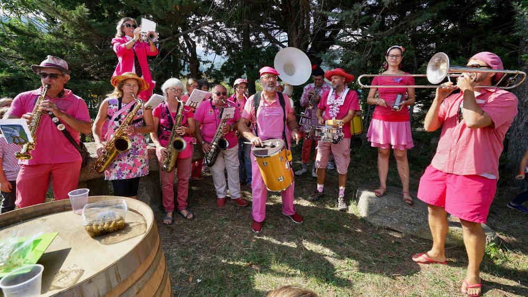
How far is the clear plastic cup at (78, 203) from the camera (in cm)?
172.6
